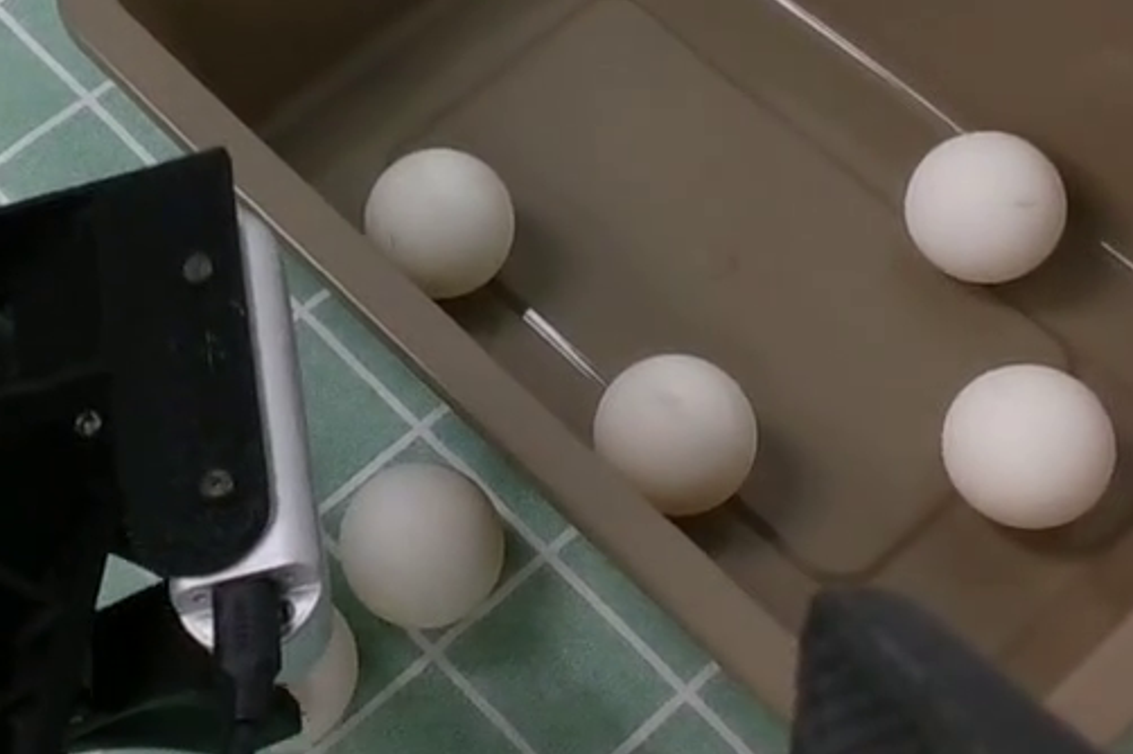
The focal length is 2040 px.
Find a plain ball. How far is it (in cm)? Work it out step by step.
Location: (987, 183)
Edge pixels: (931, 152), (1042, 264)
Apparent size = √((1042 - 931)² + (264 - 152)²) = 158 px
Actual size ≈ 4.0 cm
Distance from the camera = focal length × actual size / apparent size = 2040 × 4.0 / 158 = 51.6 cm
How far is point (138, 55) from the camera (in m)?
0.491
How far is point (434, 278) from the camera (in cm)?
53.5
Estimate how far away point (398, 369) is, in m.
0.547
